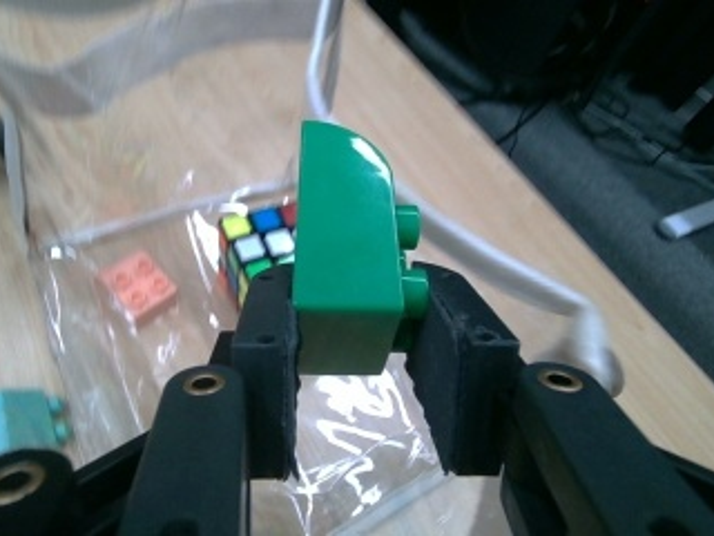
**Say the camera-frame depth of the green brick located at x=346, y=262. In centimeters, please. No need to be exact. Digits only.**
9

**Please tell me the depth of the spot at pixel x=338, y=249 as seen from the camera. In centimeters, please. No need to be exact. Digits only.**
9

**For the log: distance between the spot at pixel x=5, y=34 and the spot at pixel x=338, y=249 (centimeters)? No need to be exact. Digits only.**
48

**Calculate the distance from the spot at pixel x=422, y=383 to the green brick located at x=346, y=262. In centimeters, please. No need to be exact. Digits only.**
3

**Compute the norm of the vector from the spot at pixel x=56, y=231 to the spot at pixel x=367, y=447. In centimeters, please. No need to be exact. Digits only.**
25

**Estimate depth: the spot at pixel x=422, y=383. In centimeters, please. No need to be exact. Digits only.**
9

